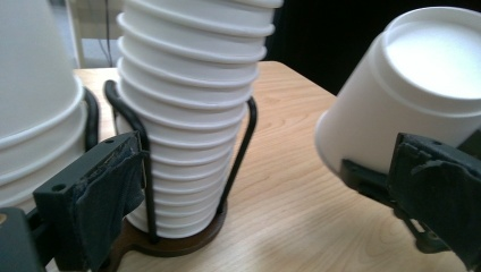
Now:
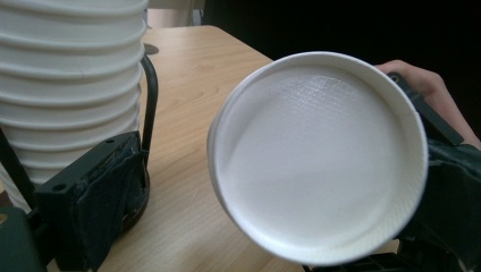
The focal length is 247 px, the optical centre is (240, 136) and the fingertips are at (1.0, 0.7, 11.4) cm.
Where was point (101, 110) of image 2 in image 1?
[216, 136]
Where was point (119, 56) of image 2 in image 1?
[241, 92]
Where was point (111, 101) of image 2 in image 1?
[224, 129]
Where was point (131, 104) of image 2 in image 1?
[234, 133]
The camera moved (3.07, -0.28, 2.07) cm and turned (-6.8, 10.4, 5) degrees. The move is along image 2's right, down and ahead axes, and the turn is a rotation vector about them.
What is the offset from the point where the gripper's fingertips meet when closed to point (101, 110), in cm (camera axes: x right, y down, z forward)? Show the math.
Match in image 1: (216, 136)
Lens distortion: small
With the camera's turn undone = (216, 136) rotated by (6.8, -10.4, -5) degrees = (168, 110)
Disparity in x = 168 - 101 = 67 px
Pixels from centre = 168 - 240 = -72 px
Depth = (focal length * move right - pixels from centre * move ahead) / disparity = (247 * 3.07 - (-72) * 2.07) / 67 = (758.29 - (-149.04)) / 67 = 907.33 / 67 = 13.5 cm
Right of the camera = (x - centre x) * depth / focal length = (101 - 240) * 13.5 / 247 = -7.6 cm
Down from the camera = (y - centre y) * depth / focal length = (110 - 136) * 13.5 / 247 = -1.4 cm
From the fingertips = (right, down, depth) - fingertips = (-7.6, -1.4, 13.5) - (1.0, 0.7, 11.4) = (-8.6, -2.1, 2.1) cm
Would the fingertips close on that exact spot? no
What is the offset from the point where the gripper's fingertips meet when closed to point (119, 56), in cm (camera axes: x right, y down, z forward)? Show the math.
Match in image 1: (241, 92)
Lens distortion: small
With the camera's turn undone = (241, 92) rotated by (6.8, -10.4, -5) degrees = (190, 62)
Disparity in x = 190 - 119 = 71 px
Pixels from centre = 190 - 240 = -50 px
Depth = (focal length * move right - pixels from centre * move ahead) / disparity = (247 * 3.07 - (-50) * 2.07) / 71 = (758.29 - (-103.5)) / 71 = 861.79 / 71 = 12.1 cm
Right of the camera = (x - centre x) * depth / focal length = (119 - 240) * 12.1 / 247 = -5.9 cm
Down from the camera = (y - centre y) * depth / focal length = (56 - 136) * 12.1 / 247 = -3.9 cm
From the fingertips = (right, down, depth) - fingertips = (-5.9, -3.9, 12.1) - (1.0, 0.7, 11.4) = (-6.9, -4.6, 0.7) cm
Would the fingertips close on that exact spot? no
